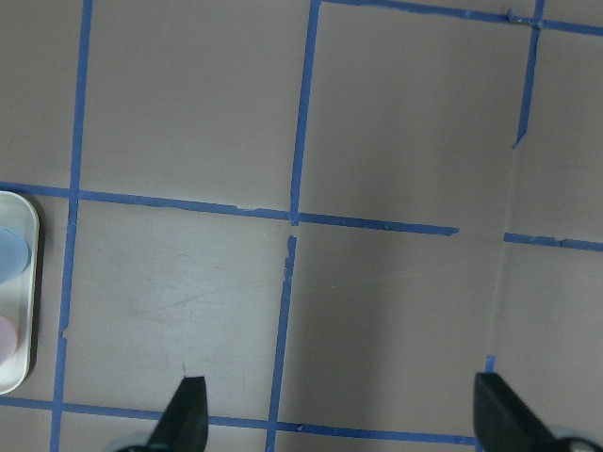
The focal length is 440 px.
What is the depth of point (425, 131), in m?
0.48
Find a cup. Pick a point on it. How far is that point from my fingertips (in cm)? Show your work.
Where the fingertips would meet: at (337, 384), depth ≈ 16.0 cm
Cup: at (13, 247), depth ≈ 46.3 cm
Forward = object depth - fingertip depth = 46.3 - 16.0 = 30.3 cm
Right of the fingertips ≈ -32.1 cm
Down from the fingertips ≈ -3.7 cm
Total distance = √(forward² + right² + down²) = √(30.3² + (-32.1)² + (-3.7)²) = 44.3 cm
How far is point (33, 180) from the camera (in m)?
0.47
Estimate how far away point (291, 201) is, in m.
0.48
